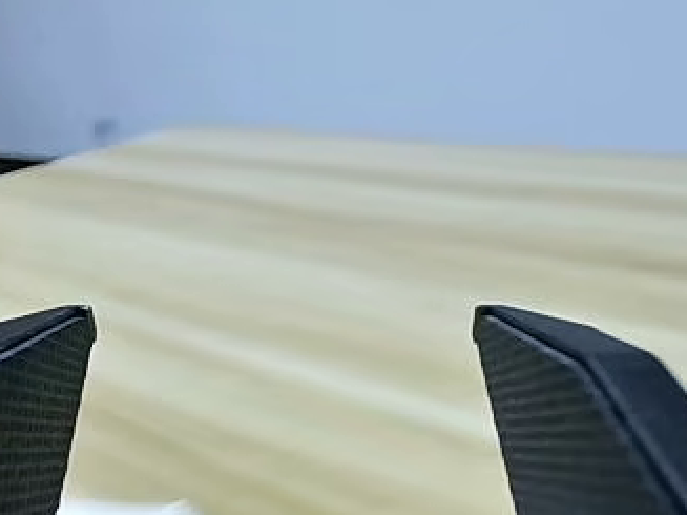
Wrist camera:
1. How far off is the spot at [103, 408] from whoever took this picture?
roughly 325 millimetres
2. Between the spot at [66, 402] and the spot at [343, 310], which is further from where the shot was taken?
the spot at [343, 310]
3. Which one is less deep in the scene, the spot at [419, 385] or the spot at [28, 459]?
the spot at [28, 459]
